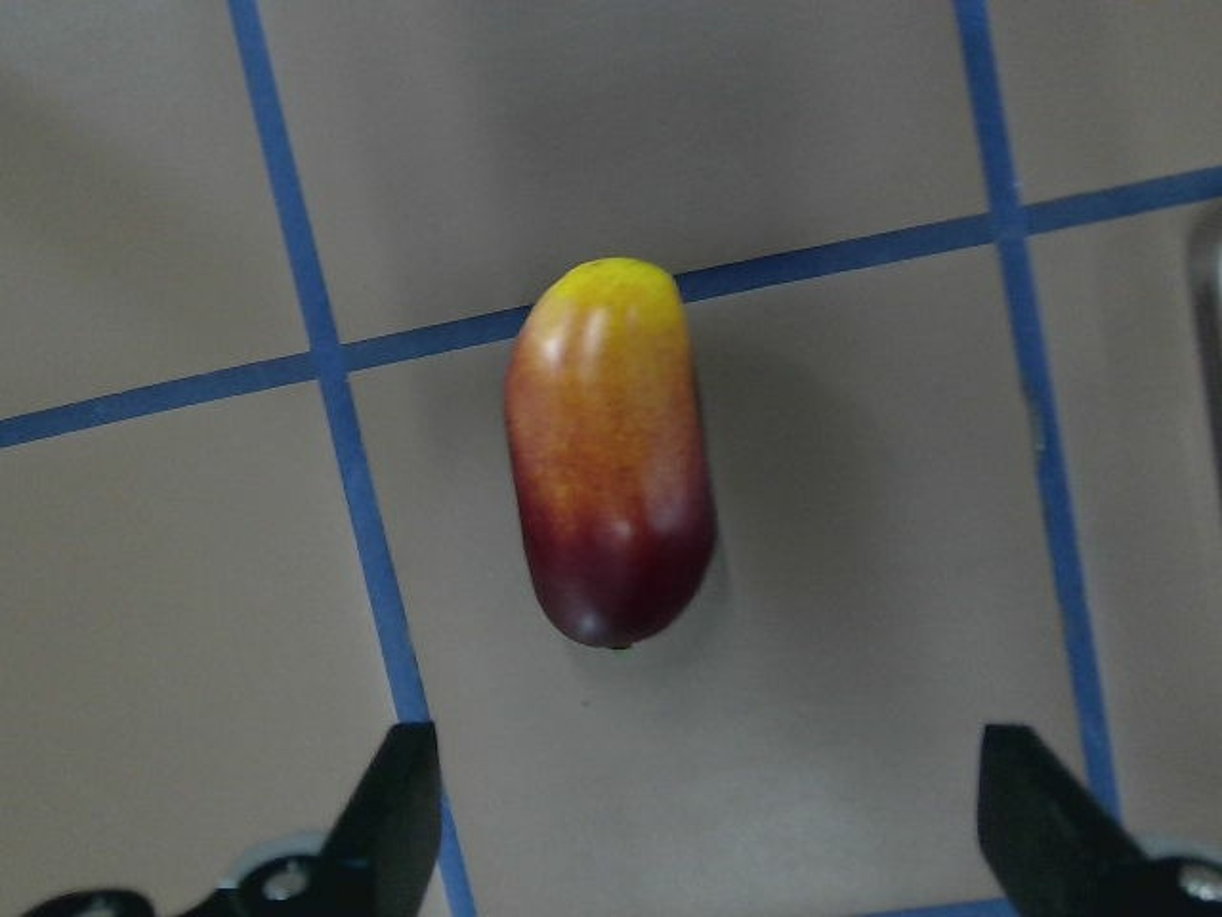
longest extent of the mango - 11.6 cm
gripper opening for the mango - 5.8 cm
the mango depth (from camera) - 25.6 cm
